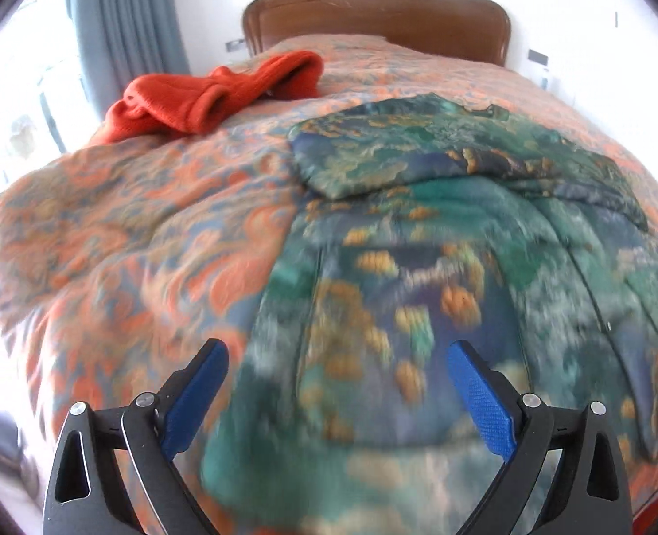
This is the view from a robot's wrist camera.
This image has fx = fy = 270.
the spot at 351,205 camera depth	248 mm.
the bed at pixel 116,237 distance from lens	258 mm.
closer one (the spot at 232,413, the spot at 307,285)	The spot at 232,413.
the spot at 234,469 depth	110 mm.
